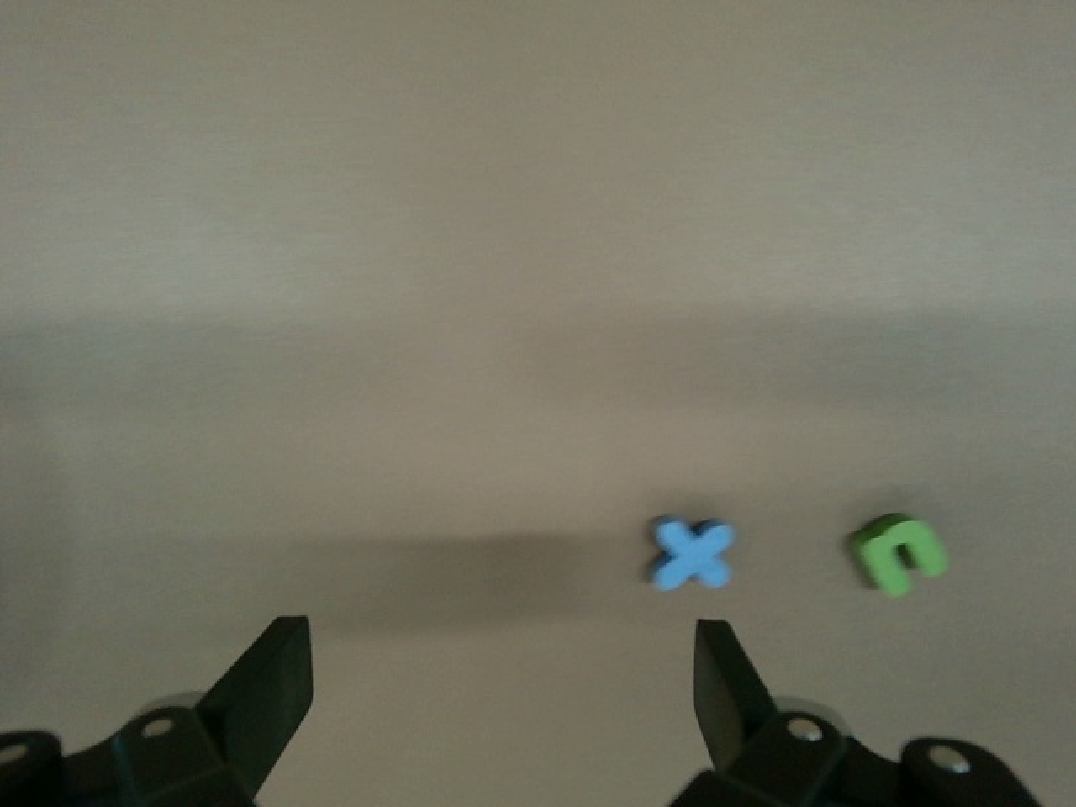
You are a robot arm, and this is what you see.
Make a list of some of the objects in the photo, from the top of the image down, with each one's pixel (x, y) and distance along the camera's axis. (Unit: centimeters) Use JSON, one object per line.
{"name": "green letter n", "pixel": [890, 545], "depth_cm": 21.9}
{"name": "blue letter x", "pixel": [690, 552], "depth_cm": 21.8}

